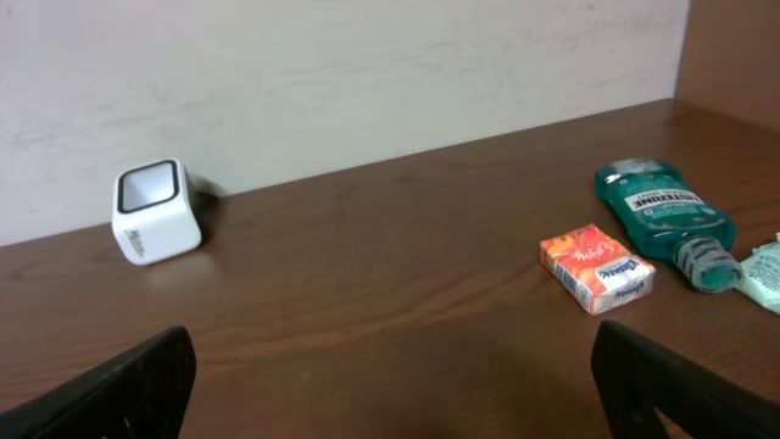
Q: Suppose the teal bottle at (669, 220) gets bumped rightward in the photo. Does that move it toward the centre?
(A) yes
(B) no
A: B
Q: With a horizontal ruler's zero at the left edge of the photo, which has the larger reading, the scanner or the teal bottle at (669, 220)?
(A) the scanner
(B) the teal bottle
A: B
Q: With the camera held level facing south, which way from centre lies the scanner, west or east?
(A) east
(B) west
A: A
